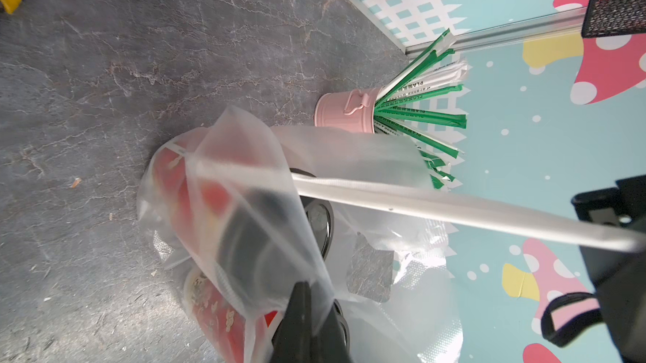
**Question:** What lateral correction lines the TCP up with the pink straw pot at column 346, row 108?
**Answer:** right 61 millimetres

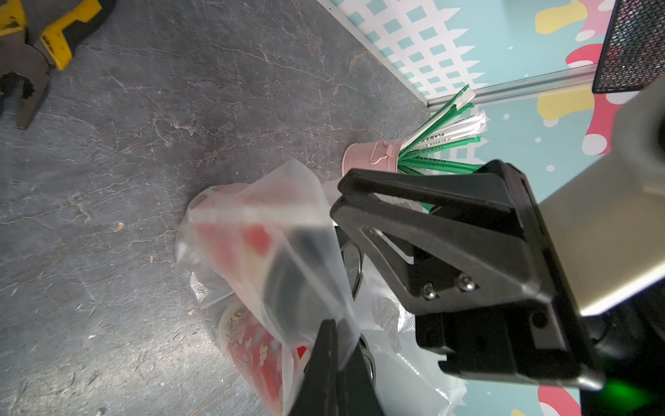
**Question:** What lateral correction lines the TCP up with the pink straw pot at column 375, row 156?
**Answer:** right 69 millimetres

